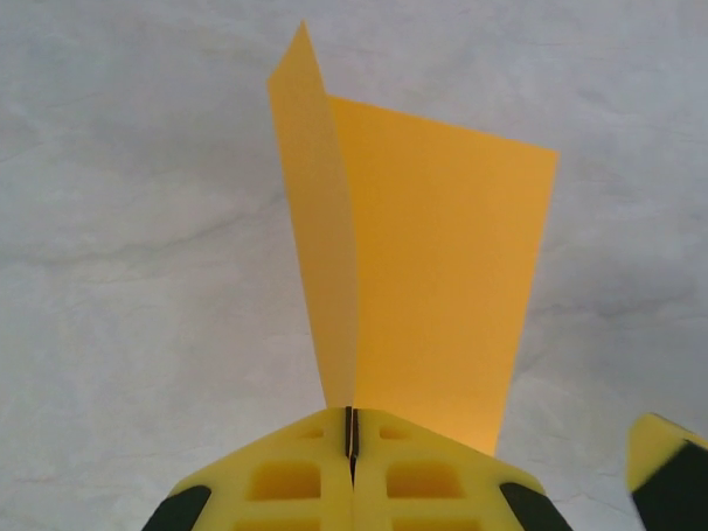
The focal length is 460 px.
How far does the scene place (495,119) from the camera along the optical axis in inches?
11.93

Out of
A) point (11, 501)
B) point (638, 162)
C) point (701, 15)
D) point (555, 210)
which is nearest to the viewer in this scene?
point (11, 501)

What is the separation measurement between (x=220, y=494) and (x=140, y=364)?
0.650 ft

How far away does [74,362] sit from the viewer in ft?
0.745

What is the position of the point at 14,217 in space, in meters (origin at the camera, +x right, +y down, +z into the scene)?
(-0.170, -0.024, 0.225)

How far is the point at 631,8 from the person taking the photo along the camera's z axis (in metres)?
0.342

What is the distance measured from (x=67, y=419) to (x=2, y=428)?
0.090 ft

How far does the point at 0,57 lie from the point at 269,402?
0.740 feet

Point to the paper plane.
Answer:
(438, 297)

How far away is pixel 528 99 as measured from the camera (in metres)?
0.311

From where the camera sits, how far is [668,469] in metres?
0.192

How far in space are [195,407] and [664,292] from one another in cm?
32.4

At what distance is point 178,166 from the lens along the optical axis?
24.7 cm

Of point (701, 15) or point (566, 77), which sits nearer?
point (566, 77)

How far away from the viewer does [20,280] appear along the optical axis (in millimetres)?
223

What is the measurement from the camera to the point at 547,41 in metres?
0.320

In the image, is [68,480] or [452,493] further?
[68,480]

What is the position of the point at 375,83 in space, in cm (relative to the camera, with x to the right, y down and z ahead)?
(1.3, -11.3, 28.2)
